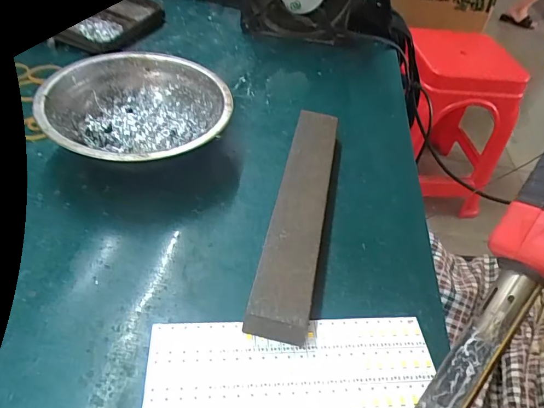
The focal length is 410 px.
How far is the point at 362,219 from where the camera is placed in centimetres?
28.2

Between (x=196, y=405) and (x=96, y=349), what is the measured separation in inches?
2.24

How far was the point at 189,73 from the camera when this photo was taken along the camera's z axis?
327 mm

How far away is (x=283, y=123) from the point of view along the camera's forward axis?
1.145 feet

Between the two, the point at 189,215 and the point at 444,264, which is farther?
the point at 444,264

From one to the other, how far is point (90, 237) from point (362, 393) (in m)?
0.175

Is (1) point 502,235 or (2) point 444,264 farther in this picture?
(2) point 444,264

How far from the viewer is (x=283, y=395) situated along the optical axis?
19.2cm

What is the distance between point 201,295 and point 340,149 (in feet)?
0.553

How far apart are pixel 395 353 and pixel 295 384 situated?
0.056 m

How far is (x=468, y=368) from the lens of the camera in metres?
0.153

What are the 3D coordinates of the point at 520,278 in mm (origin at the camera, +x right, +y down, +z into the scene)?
(95, 28, 156)

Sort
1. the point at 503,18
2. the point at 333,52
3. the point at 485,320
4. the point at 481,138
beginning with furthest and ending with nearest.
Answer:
1. the point at 503,18
2. the point at 481,138
3. the point at 333,52
4. the point at 485,320

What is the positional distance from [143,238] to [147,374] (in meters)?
0.084

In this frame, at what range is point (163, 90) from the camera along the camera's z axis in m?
0.334

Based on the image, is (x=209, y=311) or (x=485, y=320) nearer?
(x=485, y=320)

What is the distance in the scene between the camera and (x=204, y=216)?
10.45 inches

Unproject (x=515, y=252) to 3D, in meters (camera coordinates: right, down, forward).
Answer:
(0.091, 0.018, 0.152)

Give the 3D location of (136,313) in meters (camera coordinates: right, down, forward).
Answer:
(-0.071, 0.057, 0.213)

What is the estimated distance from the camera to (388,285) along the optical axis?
0.244 m

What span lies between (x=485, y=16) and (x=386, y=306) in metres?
1.342

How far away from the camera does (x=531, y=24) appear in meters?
2.344

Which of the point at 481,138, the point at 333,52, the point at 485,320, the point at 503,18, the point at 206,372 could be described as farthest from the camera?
the point at 503,18
